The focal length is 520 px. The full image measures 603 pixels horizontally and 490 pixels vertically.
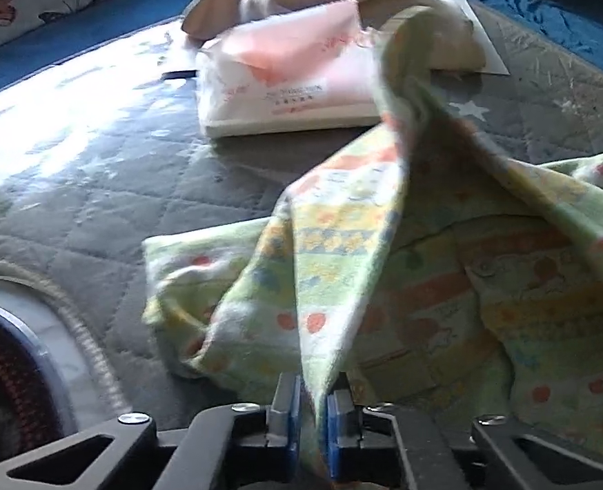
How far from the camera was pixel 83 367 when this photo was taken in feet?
0.761

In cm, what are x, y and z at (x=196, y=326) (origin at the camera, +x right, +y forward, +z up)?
(-4.4, 20.9, -3.4)

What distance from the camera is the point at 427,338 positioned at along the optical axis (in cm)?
22.0

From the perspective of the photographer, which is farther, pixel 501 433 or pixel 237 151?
pixel 237 151

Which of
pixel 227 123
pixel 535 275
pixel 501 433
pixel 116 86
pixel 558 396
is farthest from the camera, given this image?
pixel 116 86

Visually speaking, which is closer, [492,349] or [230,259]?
[492,349]

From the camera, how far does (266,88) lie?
1.033 feet

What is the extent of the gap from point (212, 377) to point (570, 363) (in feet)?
0.514

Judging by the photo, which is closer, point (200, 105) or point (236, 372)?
point (236, 372)

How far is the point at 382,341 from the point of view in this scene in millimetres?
220

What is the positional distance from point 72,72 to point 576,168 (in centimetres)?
42.1

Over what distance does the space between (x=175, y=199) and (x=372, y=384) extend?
0.165 metres

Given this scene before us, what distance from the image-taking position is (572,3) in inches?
47.54

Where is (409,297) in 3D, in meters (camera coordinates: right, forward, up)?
(0.049, 0.229, -0.024)

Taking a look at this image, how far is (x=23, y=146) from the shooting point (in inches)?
13.89

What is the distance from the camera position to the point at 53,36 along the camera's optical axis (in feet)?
4.145

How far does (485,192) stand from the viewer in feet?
0.788

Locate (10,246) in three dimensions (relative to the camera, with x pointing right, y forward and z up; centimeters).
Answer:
(-18.3, 28.5, 0.0)

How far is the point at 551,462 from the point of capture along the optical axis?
0.076 m

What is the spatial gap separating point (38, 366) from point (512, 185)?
248 mm

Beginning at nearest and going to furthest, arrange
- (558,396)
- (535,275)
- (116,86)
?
1. (558,396)
2. (535,275)
3. (116,86)

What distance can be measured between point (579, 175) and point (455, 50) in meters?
0.159

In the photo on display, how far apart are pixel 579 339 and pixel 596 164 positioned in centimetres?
13.2
